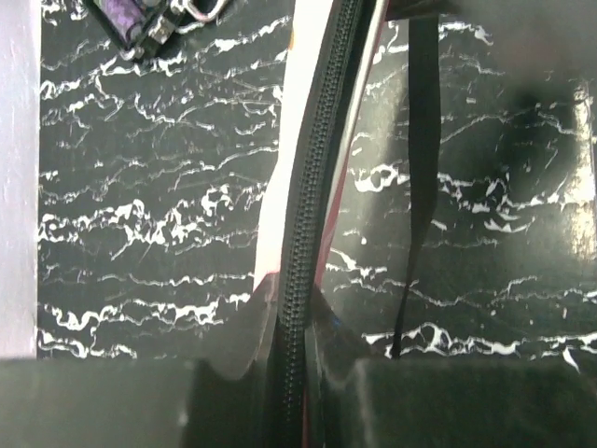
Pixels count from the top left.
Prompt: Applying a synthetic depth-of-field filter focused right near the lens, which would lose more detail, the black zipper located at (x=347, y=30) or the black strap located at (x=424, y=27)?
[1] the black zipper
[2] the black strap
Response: [2] the black strap

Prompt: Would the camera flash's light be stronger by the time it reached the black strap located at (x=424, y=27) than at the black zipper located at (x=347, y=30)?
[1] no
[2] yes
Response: [1] no

